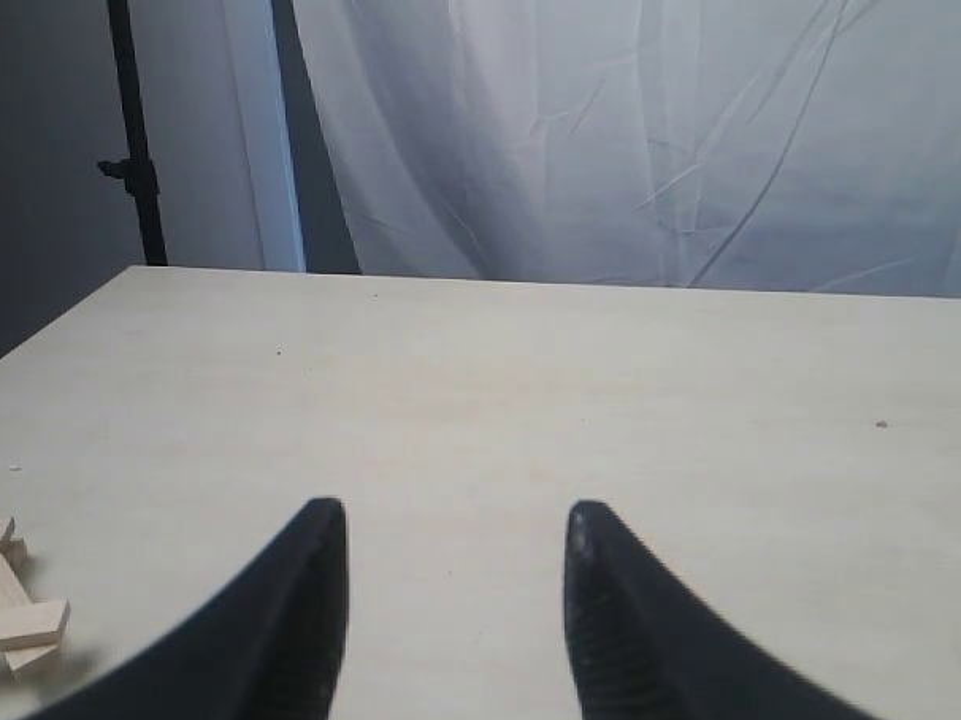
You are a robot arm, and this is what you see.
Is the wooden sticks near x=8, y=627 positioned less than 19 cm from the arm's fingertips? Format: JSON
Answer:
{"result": false}
